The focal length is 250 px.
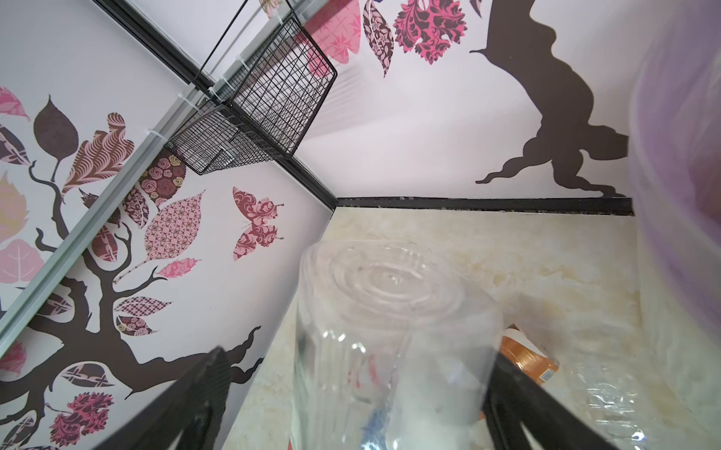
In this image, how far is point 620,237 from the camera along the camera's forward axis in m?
0.332

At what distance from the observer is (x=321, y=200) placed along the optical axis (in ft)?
2.655

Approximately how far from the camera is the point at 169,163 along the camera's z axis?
54.8 centimetres

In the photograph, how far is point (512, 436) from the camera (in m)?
0.077

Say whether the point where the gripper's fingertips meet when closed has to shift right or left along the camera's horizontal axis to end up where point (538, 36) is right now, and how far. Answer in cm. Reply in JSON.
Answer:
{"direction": "right", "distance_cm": 20.6}

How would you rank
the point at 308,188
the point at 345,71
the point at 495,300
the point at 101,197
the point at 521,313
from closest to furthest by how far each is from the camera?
the point at 521,313 < the point at 495,300 < the point at 345,71 < the point at 101,197 < the point at 308,188

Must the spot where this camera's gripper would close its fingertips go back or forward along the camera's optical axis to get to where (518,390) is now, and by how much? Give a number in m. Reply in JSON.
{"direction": "back", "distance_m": 0.025}

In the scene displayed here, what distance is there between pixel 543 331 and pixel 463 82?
33.1 centimetres

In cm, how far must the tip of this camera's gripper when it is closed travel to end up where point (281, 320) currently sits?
72.0

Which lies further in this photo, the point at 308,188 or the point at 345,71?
the point at 308,188

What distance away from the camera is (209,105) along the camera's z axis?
0.570 meters

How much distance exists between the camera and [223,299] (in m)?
0.635

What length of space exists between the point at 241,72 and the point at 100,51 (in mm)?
268

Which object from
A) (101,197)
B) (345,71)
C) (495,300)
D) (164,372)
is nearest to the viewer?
(495,300)

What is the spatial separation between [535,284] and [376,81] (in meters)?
0.372

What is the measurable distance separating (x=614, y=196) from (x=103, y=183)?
2.839 feet

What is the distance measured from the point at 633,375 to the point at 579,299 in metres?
0.081

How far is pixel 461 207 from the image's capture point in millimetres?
517

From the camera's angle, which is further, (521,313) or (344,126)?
(344,126)

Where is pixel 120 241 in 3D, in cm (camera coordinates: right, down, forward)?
(-45.4, 5.3, 50.0)

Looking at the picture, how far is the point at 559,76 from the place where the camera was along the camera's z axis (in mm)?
296

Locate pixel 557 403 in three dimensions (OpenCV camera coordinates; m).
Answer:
(0.052, 0.045, 0.063)

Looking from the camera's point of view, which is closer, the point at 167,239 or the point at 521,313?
the point at 521,313

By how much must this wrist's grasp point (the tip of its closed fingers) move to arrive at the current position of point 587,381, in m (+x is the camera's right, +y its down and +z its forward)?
(0.270, 0.128, 0.192)

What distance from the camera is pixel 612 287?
31.3cm

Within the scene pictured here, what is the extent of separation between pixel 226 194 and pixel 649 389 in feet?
2.457

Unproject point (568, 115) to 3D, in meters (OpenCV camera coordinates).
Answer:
(0.283, -0.119, 0.326)
